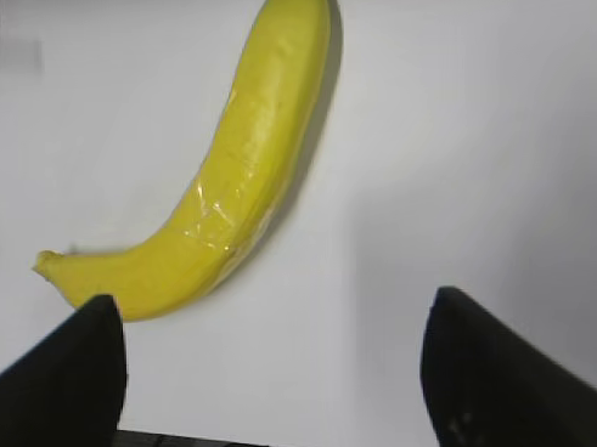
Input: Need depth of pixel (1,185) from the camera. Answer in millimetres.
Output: 305
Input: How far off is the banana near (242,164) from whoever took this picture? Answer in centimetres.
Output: 23.2
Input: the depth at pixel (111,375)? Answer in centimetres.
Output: 11.1
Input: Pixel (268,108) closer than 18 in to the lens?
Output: Yep.
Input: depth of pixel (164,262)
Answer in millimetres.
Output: 251
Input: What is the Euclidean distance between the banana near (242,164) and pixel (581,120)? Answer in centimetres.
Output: 12.9
